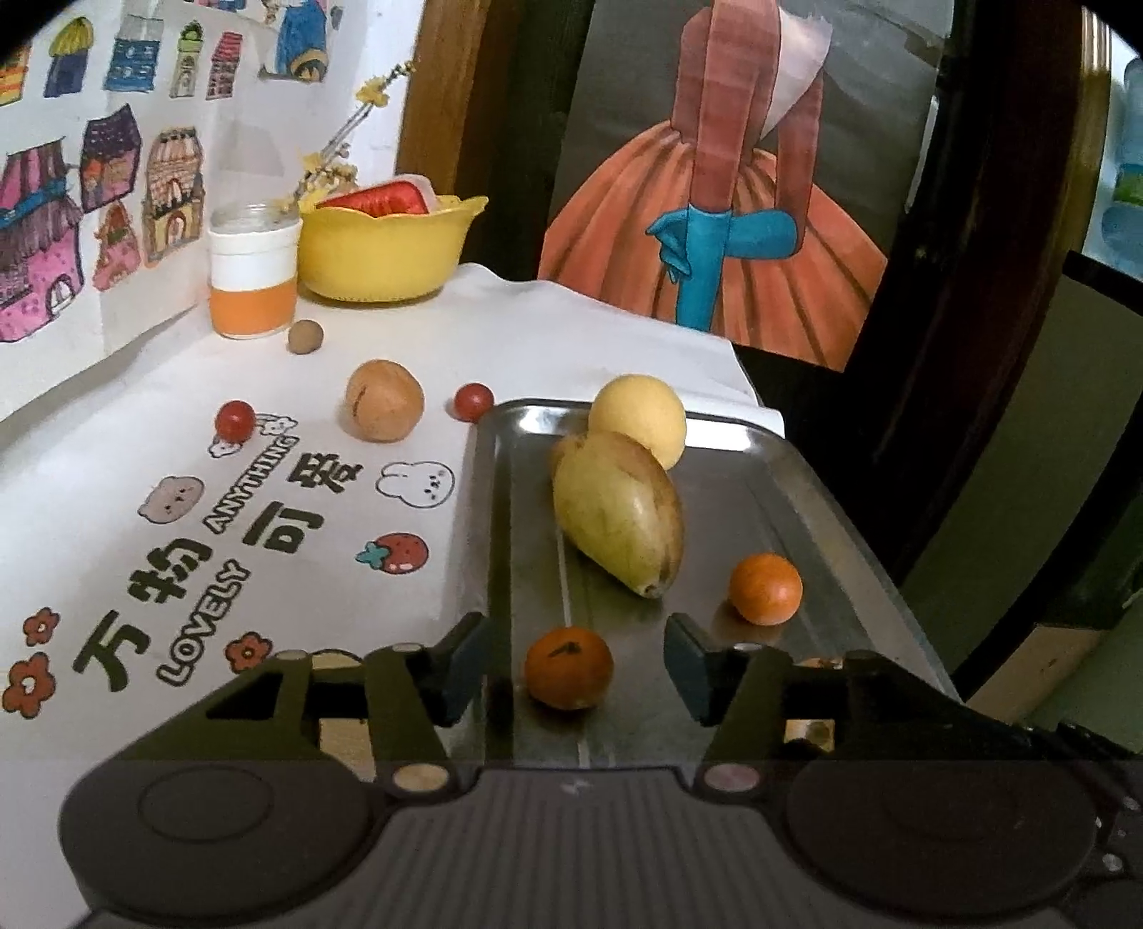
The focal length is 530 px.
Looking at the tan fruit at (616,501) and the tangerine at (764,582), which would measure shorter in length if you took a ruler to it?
tangerine

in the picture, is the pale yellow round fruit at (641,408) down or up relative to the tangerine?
up

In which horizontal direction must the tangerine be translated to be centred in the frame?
left

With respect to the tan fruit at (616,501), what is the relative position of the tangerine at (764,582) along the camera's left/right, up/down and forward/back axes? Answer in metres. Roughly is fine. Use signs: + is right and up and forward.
+0.06, -0.03, +0.00

